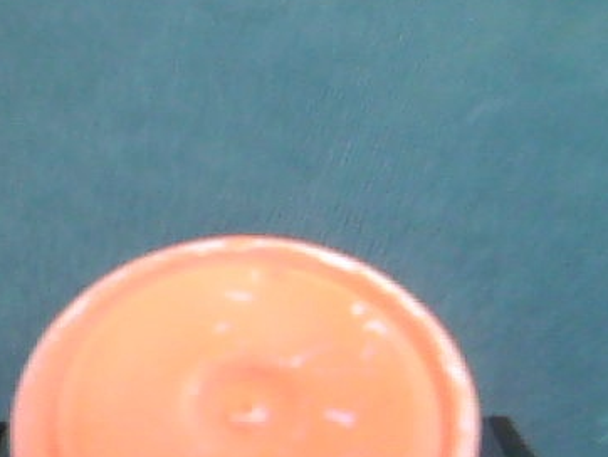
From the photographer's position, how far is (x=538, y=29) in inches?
14.45

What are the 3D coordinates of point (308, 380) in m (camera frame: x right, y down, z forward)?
(0.000, 0.015, 0.084)

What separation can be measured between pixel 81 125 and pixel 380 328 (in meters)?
0.24

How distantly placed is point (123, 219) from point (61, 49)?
11.1cm

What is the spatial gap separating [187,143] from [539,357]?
133 mm

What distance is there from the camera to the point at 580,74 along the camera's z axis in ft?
1.13

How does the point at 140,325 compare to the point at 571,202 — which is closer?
the point at 140,325

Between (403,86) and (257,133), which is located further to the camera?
(403,86)

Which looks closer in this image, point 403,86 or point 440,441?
point 440,441

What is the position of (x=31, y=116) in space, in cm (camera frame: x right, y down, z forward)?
(-11.0, -4.5, 32.8)

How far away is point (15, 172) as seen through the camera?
1.033 feet

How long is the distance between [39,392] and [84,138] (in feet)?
0.75

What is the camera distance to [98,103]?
30.7 cm

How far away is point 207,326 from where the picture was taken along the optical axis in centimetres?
8.8

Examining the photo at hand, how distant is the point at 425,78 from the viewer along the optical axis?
0.33m

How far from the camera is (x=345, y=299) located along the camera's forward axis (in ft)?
0.30

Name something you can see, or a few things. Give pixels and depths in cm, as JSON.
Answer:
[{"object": "orange round-topped cylinder", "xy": [244, 417], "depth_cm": 8.0}]

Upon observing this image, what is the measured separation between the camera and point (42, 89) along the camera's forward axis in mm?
332
